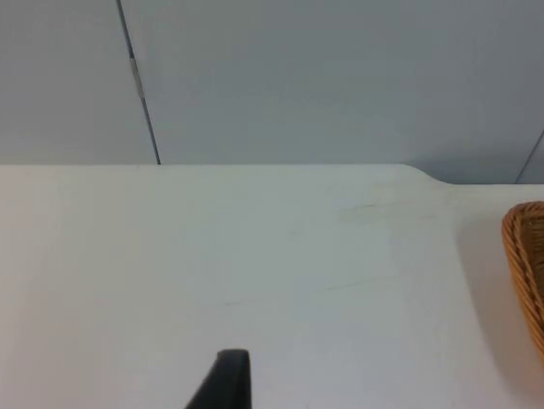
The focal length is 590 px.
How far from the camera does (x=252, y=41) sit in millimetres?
516

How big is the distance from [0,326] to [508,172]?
55.5cm

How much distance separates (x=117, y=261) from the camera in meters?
0.565

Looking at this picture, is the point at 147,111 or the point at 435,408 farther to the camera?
the point at 147,111

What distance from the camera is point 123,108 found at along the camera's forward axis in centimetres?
57.3

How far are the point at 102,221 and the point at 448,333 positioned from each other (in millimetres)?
350

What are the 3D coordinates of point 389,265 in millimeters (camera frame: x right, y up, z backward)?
(113, -59, -569)

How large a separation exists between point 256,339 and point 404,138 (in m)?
0.268

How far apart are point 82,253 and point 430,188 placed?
1.190 feet

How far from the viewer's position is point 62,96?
55.7 cm

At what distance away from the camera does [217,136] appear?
0.611 metres

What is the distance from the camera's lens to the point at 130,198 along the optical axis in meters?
0.613

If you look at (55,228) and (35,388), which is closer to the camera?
(35,388)

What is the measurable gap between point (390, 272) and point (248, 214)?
0.153 meters

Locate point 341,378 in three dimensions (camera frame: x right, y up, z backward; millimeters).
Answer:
(59, -148, -498)

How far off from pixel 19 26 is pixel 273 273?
30.6 centimetres

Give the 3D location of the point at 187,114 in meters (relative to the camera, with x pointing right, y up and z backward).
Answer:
(-0.083, 0.088, -0.584)

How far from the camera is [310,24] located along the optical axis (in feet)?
1.657

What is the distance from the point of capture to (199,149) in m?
0.625

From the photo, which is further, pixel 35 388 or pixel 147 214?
pixel 147 214

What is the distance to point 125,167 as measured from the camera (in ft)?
2.094
